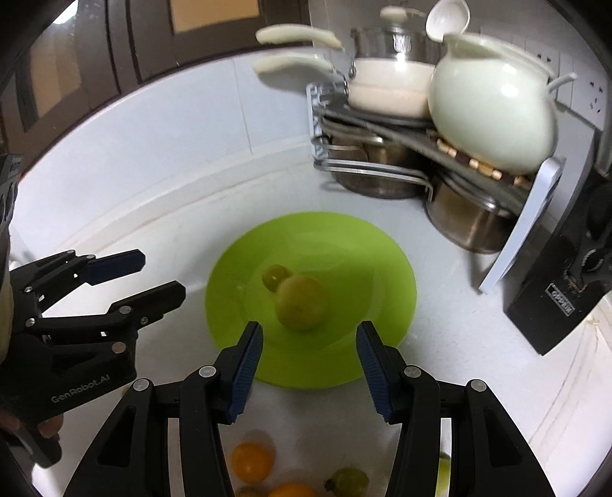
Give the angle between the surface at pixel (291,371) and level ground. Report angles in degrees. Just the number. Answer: 13
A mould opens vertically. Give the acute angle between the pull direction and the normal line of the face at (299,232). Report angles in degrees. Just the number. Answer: 22
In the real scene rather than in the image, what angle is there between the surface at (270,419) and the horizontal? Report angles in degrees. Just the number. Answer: 0
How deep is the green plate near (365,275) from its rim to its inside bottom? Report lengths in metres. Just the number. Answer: 0.016
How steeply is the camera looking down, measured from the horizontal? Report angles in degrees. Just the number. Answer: 45
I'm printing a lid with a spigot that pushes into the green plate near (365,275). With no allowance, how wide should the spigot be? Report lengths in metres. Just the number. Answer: 0.200
